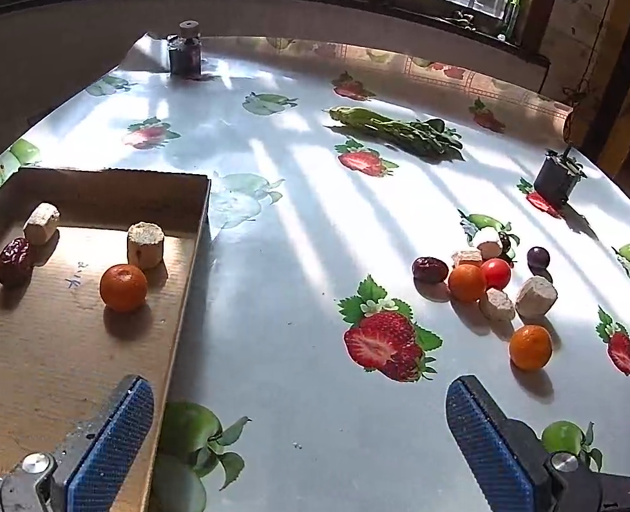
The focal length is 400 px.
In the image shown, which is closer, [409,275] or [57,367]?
[57,367]

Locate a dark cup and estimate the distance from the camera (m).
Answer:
[557,177], 0.471 m

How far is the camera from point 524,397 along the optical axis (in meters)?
0.25

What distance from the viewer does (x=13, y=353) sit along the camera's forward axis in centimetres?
20.2

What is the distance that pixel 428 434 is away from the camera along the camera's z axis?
223 mm

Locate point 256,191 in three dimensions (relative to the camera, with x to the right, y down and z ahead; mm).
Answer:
(-57, -62, 379)

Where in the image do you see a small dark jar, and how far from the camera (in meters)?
[185,51], 0.583 meters

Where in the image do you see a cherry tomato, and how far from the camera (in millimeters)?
(496, 273), 314 millimeters

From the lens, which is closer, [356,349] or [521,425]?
[521,425]

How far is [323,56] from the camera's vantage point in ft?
2.18

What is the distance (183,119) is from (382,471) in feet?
1.52

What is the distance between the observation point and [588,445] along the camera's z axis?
22.3cm

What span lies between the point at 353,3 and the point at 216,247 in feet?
3.78

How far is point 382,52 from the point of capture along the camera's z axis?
65.7 cm

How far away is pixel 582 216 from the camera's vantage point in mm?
490

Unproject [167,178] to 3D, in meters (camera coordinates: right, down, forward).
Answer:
(-0.125, -0.067, 0.317)

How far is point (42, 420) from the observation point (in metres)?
0.18

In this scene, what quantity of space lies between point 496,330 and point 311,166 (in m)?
0.26

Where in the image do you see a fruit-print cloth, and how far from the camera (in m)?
(303, 246), 0.331 m

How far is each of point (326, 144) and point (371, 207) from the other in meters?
0.13

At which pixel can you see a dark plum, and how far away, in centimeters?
(538, 257), 35.9 centimeters

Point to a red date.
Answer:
[14, 260]

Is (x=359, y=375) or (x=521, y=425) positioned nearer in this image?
(x=521, y=425)
